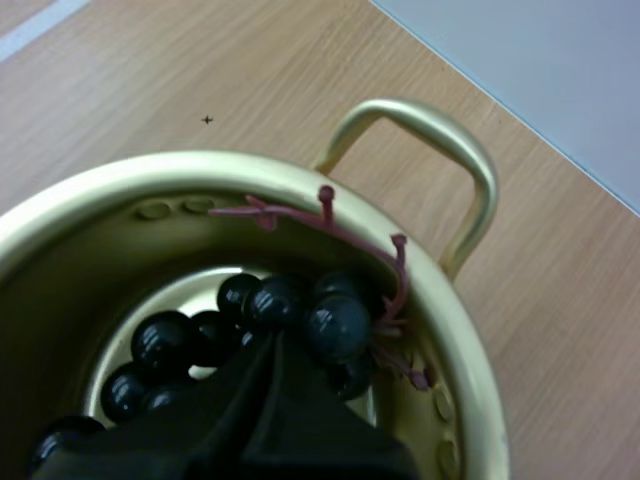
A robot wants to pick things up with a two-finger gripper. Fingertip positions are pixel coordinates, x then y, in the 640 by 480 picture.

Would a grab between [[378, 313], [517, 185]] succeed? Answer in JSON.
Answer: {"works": true}

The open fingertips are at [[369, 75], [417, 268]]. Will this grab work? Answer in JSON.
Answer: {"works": false, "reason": "slips"}

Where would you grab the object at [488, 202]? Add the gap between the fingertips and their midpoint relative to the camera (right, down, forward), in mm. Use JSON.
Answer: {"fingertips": [[341, 104], [492, 295]], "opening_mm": 75, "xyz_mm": [28, -15, 119]}

